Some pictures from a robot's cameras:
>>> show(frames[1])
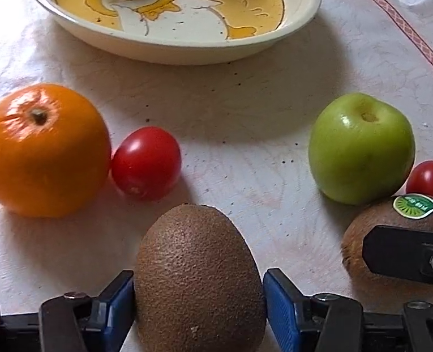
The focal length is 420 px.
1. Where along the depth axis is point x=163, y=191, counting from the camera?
Around 18.3 cm
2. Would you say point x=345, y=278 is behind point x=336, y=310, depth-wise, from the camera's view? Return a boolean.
True
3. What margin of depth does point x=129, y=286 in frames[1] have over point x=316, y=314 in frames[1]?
Around 2.7 cm
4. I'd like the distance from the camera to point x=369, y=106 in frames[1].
Around 18.3 cm
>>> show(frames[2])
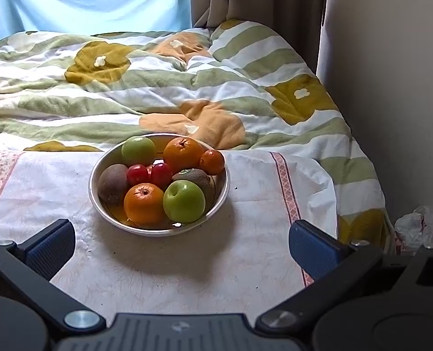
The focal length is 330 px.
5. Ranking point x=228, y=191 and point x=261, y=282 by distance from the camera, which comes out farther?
Point x=228, y=191
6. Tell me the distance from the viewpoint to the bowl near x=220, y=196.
Around 45.2 cm
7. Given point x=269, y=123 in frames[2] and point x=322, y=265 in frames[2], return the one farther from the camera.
Point x=269, y=123 in frames[2]
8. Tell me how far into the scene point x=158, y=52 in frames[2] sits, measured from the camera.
Around 117.7 cm
